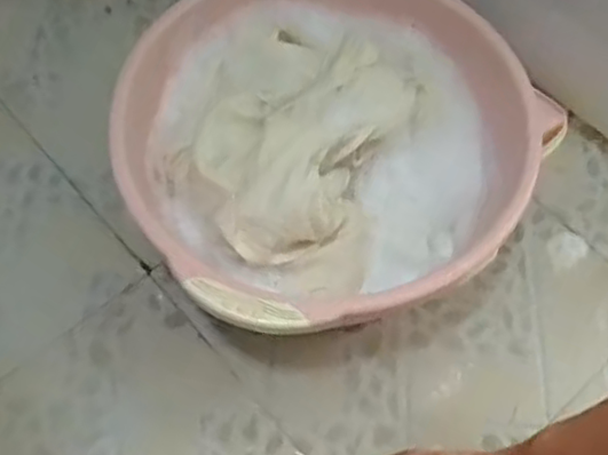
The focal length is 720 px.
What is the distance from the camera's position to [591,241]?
62.7cm

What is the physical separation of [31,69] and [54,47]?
0.112 ft

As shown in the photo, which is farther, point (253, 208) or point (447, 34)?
point (447, 34)

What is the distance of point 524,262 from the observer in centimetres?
61.2

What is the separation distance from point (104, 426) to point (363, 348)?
20.6 centimetres

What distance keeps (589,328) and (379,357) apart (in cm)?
17.4

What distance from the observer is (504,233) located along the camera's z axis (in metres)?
0.462

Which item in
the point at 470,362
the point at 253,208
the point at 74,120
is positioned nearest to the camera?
the point at 253,208

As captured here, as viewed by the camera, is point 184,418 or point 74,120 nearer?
point 184,418

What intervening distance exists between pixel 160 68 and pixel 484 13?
0.333 meters

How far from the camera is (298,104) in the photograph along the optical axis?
0.559 m

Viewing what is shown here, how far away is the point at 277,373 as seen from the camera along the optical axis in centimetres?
56.4

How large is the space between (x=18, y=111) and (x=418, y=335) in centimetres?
42.5

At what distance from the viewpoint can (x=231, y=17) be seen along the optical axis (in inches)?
23.61

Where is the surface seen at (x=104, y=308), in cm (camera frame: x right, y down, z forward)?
(-16.1, 6.5, 58.3)

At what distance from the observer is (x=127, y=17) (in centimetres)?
74.6

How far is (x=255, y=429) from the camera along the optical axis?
1.781ft

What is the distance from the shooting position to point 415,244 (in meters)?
0.561

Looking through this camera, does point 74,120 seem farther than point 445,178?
Yes

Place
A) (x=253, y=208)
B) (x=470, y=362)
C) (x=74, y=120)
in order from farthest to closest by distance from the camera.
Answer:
(x=74, y=120) > (x=470, y=362) > (x=253, y=208)

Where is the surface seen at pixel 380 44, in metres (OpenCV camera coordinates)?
(0.064, -0.152, 0.597)

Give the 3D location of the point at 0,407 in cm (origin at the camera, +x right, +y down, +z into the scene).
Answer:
(-22.8, 13.6, 54.1)

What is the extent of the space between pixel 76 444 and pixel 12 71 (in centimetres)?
37.5
